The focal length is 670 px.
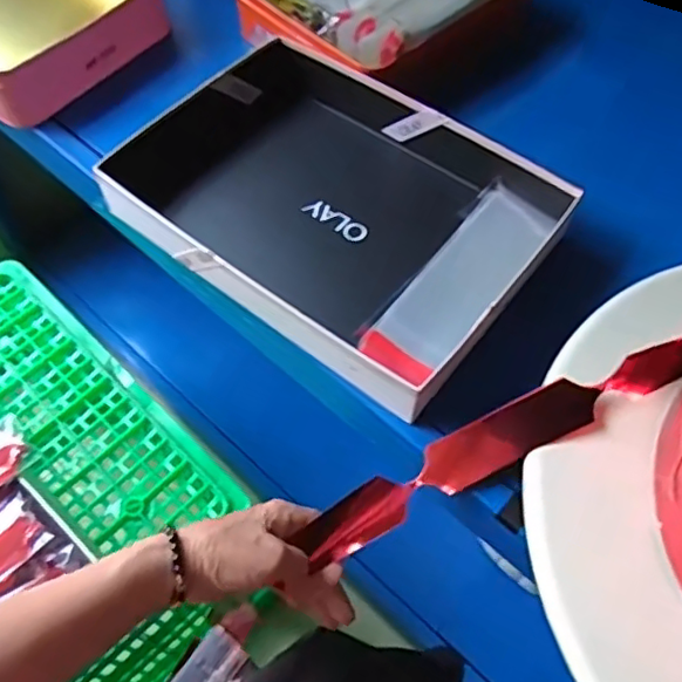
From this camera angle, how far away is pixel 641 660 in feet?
1.26

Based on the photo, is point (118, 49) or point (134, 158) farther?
point (118, 49)

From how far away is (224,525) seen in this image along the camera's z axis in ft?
1.38

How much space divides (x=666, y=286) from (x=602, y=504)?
0.18 meters

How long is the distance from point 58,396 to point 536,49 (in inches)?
24.20

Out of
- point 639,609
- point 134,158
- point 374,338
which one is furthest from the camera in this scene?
point 134,158

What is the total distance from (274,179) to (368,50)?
13.7 centimetres

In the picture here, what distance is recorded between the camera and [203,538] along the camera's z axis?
40.9 cm

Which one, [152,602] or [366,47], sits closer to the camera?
[152,602]

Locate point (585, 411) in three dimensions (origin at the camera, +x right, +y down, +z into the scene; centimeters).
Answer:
(15.9, 4.6, 43.8)

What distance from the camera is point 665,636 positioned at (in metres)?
0.38

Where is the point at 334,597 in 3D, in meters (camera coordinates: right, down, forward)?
(-0.004, 0.177, 0.464)

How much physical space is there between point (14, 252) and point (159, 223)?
836 mm

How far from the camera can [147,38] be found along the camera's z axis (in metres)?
0.66

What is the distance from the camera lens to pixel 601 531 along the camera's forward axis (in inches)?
16.07

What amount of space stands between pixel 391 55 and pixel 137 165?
0.770 ft

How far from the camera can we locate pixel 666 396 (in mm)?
443

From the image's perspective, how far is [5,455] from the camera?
1.893 ft

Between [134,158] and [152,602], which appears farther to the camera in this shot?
[134,158]

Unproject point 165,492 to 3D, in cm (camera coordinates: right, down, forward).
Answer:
(-17.9, 15.5, 68.7)

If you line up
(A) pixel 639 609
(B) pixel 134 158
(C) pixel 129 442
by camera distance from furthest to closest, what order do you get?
(C) pixel 129 442, (B) pixel 134 158, (A) pixel 639 609

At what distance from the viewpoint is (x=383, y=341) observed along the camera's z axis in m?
0.48

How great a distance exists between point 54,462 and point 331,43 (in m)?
0.50
